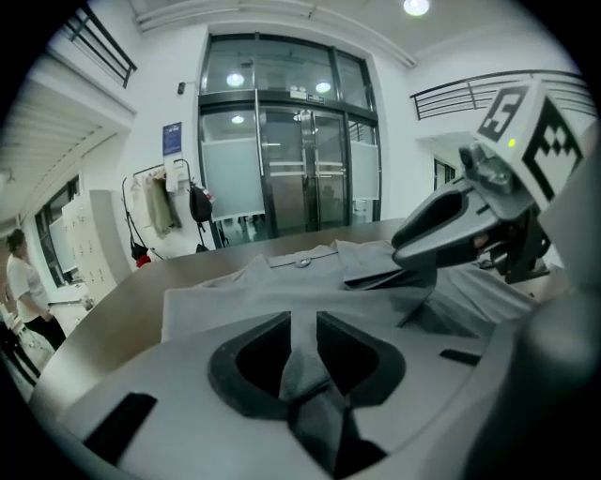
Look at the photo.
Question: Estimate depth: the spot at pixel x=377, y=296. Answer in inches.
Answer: The depth is 5.8 in.

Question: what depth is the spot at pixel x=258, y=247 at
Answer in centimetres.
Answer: Somewhere near 41.2 cm.

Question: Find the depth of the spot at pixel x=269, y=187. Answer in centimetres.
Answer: Approximately 214.5 cm.

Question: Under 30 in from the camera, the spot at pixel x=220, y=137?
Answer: no

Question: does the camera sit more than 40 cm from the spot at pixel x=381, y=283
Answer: no

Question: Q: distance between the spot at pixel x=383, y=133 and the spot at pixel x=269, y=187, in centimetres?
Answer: They're about 267.5 cm apart.

